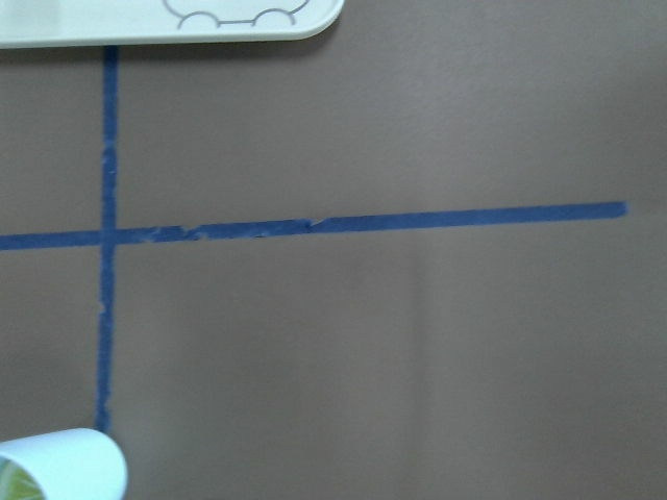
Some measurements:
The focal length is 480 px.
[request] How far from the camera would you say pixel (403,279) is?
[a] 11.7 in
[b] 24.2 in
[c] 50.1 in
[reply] [a] 11.7 in
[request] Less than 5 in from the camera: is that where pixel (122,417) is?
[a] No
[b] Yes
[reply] [a] No
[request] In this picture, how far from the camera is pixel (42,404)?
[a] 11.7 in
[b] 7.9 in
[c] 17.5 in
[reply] [a] 11.7 in
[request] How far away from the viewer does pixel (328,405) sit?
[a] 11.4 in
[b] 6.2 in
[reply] [a] 11.4 in
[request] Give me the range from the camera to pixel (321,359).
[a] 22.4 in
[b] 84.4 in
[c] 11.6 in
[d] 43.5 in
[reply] [c] 11.6 in
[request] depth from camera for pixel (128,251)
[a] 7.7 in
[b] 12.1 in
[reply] [b] 12.1 in
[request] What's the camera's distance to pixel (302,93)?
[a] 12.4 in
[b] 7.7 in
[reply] [a] 12.4 in
